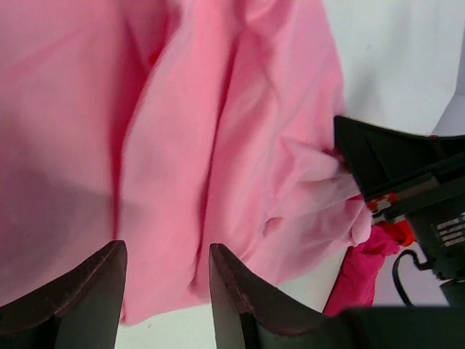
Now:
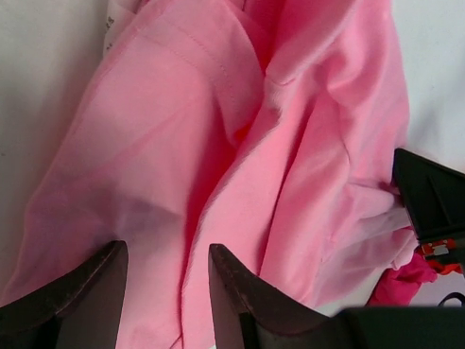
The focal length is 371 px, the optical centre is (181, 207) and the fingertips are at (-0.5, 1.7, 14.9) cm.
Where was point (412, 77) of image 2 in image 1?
[341, 33]
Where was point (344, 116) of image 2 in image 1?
[265, 47]
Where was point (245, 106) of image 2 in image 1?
[155, 23]
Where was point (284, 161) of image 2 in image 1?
[215, 106]
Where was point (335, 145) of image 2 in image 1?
[260, 79]
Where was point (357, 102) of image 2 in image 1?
[275, 30]
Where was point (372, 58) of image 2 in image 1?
out of view
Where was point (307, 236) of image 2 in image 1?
[246, 185]
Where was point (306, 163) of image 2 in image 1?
[236, 104]
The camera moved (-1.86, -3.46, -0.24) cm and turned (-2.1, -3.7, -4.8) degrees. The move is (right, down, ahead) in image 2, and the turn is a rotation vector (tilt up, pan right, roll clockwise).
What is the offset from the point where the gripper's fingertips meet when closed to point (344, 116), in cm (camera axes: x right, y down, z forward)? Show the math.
In image 1: (265, 47)
Lens distortion: small
Corrected for the turn = (265, 47) rotated by (2.1, 3.7, 4.8) degrees = (306, 36)
Disparity in y = 36 - 116 = -80 px
Pixels from centre = 36 - 207 = -171 px
Depth = (focal length × move down - pixels from centre × move ahead) / disparity = (371 × (-3.46) - (-171) × (-0.24)) / (-80) = (-1283.66 - 41.04) / (-80) = -1324.7 / (-80) = 16.6 cm
Right of the camera = (x - centre x) × depth / focal length = (344 - 181) × 16.6 / 371 = 7.3 cm
Down from the camera = (y - centre y) × depth / focal length = (116 - 207) × 16.6 / 371 = -4.1 cm
Offset = (right, down, depth) - fingertips = (7.3, -4.1, 16.6) - (-0.5, 1.7, 14.9) = (7.8, -5.8, 1.7) cm
Between the fingers? no
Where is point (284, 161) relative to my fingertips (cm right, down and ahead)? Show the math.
In image 1: (215, 106)
Lens distortion: small
Corrected for the turn = (215, 106) rotated by (2.1, 3.7, 4.8) degrees = (249, 95)
Disparity in y = 95 - 161 = -66 px
Pixels from centre = 95 - 207 = -112 px
Depth = (focal length × move down - pixels from centre × move ahead) / disparity = (371 × (-3.46) - (-112) × (-0.24)) / (-66) = (-1283.66 - 26.88) / (-66) = -1310.54 / (-66) = 19.9 cm
Right of the camera = (x - centre x) × depth / focal length = (284 - 181) × 19.9 / 371 = 5.5 cm
Down from the camera = (y - centre y) × depth / focal length = (161 - 207) × 19.9 / 371 = -2.5 cm
Offset = (right, down, depth) - fingertips = (5.5, -2.5, 19.9) - (-0.5, 1.7, 14.9) = (6.0, -4.2, 5.0) cm
Between the fingers? no
